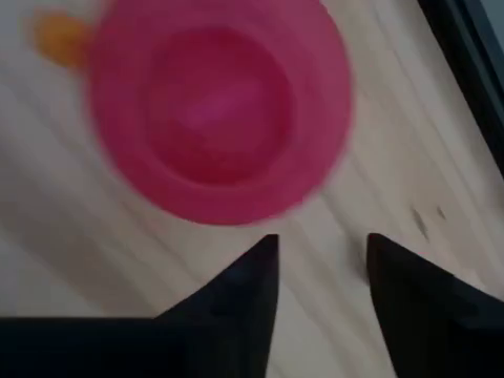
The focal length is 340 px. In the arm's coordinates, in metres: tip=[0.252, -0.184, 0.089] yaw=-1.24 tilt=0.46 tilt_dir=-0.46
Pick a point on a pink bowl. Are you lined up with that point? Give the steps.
Pink bowl: at (221, 72)
Spot straight below the gripper: (253, 216)
Error right in the picture ~ -0.020 m
Error up in the picture ~ 0.079 m
Picture right, in the arm's axes = (cos(yaw), sin(yaw)) = (cos(-1.24), sin(-1.24)) = (0.325, -0.946)
Picture up, in the arm's axes = (-sin(yaw), cos(yaw)) = (0.946, 0.325)
Move = error right * picture right + error up * picture up = -0.020 * (0.325, -0.946) + 0.079 * (0.946, 0.325) = (0.068, 0.045) m
Target = tip + move = (0.252, -0.184) + (0.068, 0.045) = (0.320, -0.139) m
Distance to move = sqrt(0.068**2 + 0.045**2) = 0.082 m
Lined up (within 0.02 m)? 0.082 >= 0.02, so no
